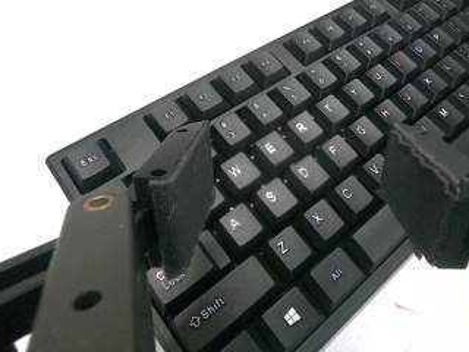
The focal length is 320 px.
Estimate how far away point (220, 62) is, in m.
0.188
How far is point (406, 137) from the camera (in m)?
0.085
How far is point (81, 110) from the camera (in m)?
0.161
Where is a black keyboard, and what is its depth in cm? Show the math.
Position in the image: (456, 68)
Edge pixels: (290, 32), (407, 257)
Apparent span = sqrt((407 - 290)^2 + (257 - 32)^2) = 254 px
Real span: about 13.2 cm
Distance = focal length * real span / apparent span = 320 * 13.2 / 254 = 16.6 cm
